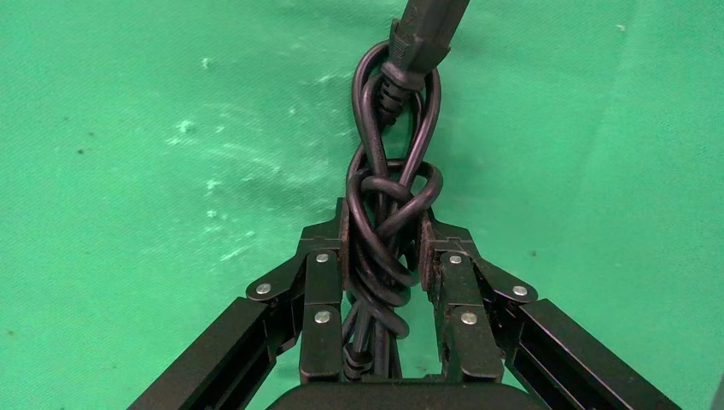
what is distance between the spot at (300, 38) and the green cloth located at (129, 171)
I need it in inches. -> 4.0 inches
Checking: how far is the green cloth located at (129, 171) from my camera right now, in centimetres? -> 17.2 centimetres
